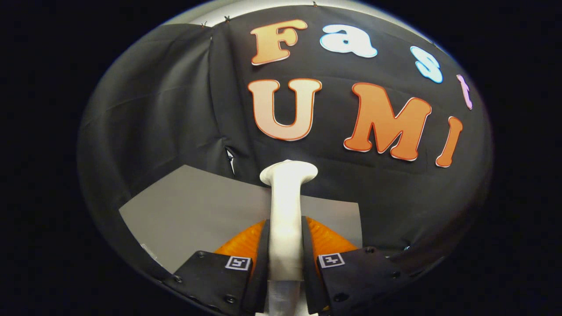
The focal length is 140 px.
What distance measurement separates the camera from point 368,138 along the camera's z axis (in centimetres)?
44.6

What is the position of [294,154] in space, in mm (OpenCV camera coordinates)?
(46, -48, 634)

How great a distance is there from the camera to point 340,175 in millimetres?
573

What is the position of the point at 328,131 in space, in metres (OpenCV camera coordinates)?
(0.166, -0.141, 0.509)

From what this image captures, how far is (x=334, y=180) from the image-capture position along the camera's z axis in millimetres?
597

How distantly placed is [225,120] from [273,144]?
0.306m

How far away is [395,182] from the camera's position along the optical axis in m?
0.459

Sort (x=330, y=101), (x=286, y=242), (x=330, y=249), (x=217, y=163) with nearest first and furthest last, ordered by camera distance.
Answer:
(x=330, y=249) < (x=286, y=242) < (x=330, y=101) < (x=217, y=163)

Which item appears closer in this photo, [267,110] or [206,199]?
[206,199]

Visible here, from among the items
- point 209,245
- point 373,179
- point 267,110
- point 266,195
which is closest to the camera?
point 209,245

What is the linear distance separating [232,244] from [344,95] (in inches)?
20.93

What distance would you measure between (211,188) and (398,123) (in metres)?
0.609

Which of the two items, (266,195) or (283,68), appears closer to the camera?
(266,195)

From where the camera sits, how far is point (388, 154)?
0.431 m

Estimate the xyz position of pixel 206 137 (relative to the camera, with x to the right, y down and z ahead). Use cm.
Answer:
(-43.2, -16.8, 69.9)

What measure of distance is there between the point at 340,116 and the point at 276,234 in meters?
0.482

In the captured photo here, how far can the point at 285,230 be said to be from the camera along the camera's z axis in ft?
0.388

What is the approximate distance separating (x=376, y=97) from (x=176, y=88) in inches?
33.58

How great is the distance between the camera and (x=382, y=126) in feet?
1.305

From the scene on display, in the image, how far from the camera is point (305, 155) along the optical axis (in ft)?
1.995

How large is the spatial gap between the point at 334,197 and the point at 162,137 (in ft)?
2.976

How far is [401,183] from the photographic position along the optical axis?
44.5cm

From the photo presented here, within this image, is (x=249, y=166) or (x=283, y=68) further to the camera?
(x=249, y=166)
